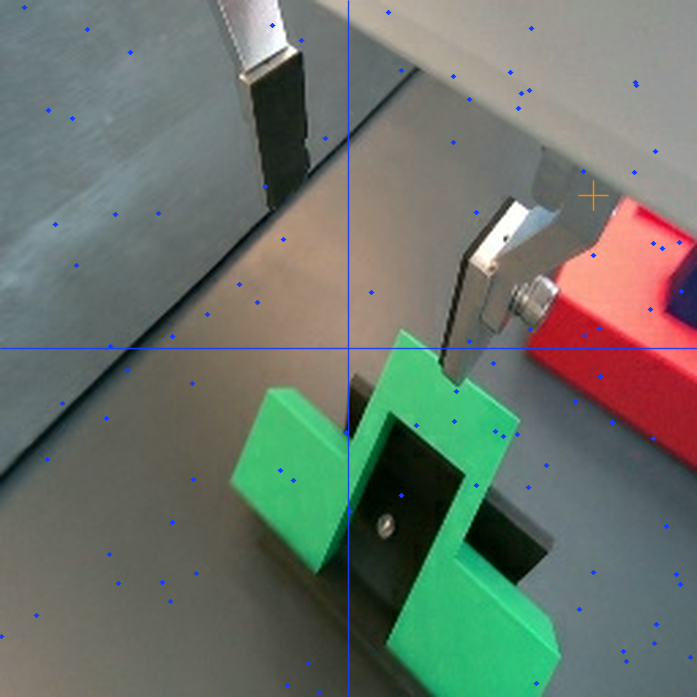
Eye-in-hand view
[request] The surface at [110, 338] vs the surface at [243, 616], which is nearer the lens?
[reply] the surface at [243, 616]
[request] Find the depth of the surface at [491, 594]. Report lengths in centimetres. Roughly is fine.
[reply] 18 cm
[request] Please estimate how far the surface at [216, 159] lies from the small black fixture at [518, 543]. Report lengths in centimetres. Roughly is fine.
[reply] 30 cm
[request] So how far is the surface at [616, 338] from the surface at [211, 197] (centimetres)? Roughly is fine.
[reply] 30 cm
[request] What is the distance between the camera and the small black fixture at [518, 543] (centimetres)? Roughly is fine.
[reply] 22 cm
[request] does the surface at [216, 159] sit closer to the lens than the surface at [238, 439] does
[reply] no
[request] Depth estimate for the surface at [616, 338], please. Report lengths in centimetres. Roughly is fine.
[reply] 27 cm
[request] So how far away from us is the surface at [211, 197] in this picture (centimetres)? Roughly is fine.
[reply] 34 cm
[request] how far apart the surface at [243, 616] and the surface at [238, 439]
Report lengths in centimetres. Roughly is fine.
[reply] 8 cm
